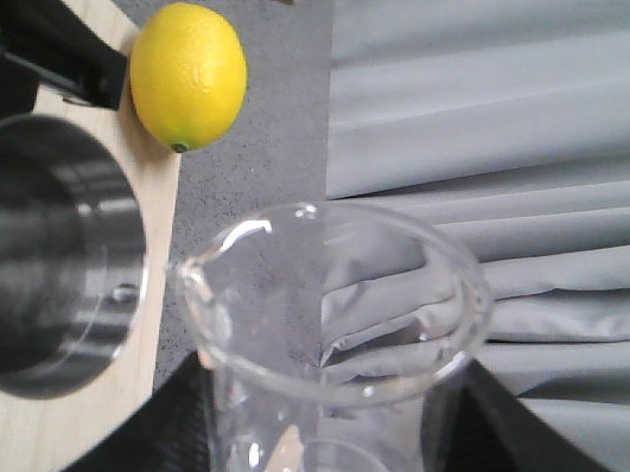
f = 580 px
[request] Need the farther of the spot at (603, 198) and the spot at (387, 348) from the camera.
[reply] The spot at (603, 198) sits farther back.
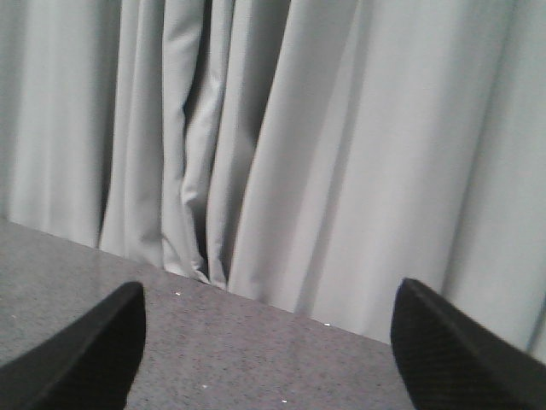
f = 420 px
[request] Need the farther of the spot at (302, 272) and the spot at (280, 348) from the camera.
[reply] The spot at (302, 272) sits farther back.
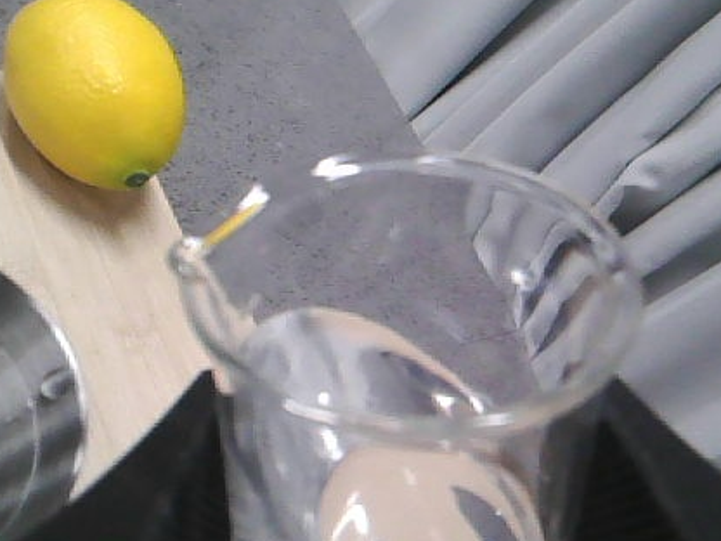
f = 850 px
[request] Need the farther of the spot at (610, 397) and the spot at (678, 193) from the camera.
[reply] The spot at (678, 193) sits farther back.
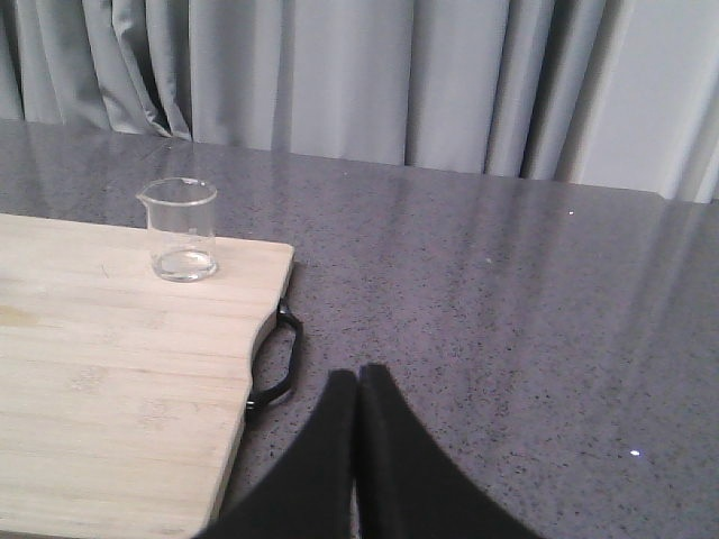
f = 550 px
[request] Need the farther of the spot at (70, 311) and the spot at (58, 442) from the camera.
[reply] The spot at (70, 311) sits farther back.
